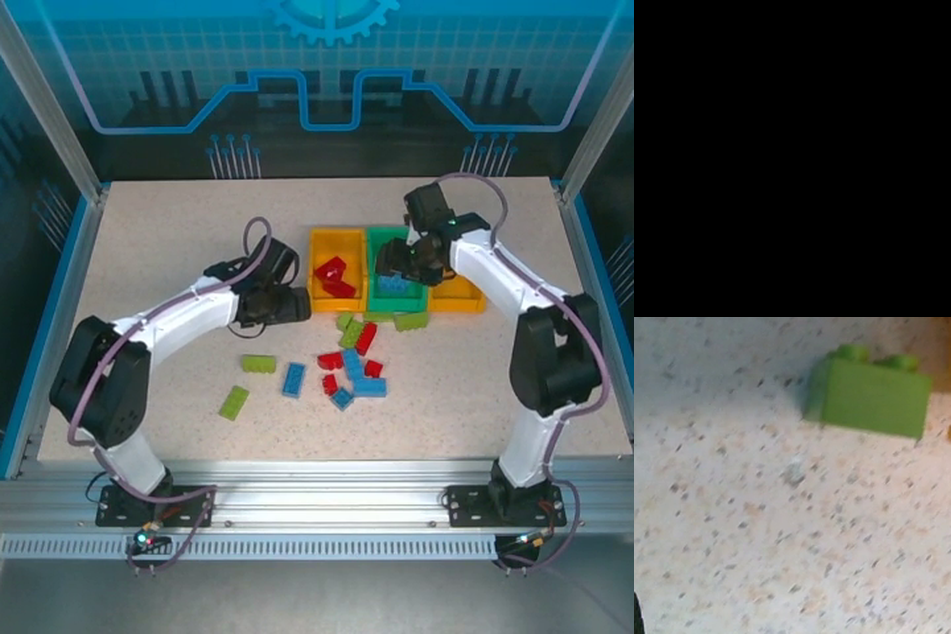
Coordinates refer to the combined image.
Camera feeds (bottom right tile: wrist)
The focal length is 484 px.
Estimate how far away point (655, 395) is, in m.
0.158
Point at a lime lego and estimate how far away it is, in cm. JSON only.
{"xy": [868, 394], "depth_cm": 14.0}
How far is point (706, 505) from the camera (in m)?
0.164
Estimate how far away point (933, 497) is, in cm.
17.9
